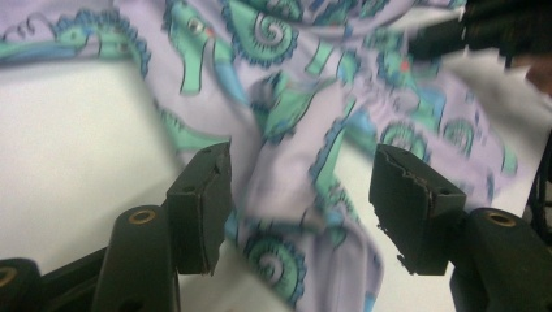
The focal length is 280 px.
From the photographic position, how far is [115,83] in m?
0.160

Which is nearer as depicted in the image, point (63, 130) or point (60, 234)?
point (60, 234)

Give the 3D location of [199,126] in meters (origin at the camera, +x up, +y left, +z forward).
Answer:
(0.016, 0.041, 0.153)

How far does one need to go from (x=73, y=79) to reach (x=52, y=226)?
0.081 meters

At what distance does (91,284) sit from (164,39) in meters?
0.142

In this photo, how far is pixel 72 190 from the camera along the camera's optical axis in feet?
0.416

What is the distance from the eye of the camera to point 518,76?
336mm

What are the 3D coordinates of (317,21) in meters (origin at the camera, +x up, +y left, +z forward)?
(0.107, -0.032, 0.222)

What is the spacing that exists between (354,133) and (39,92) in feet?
0.591

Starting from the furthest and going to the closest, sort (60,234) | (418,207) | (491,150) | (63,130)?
(491,150)
(63,130)
(60,234)
(418,207)

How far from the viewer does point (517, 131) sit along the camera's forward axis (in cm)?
27.6

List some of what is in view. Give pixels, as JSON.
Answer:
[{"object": "garment", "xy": [287, 117]}]

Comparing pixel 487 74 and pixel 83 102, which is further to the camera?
pixel 487 74

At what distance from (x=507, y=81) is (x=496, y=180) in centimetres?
16.2

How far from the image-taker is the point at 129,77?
0.164m

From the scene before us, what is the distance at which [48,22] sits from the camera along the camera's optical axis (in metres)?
0.158

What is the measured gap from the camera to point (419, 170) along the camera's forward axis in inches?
3.22

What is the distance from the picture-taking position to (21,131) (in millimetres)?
132
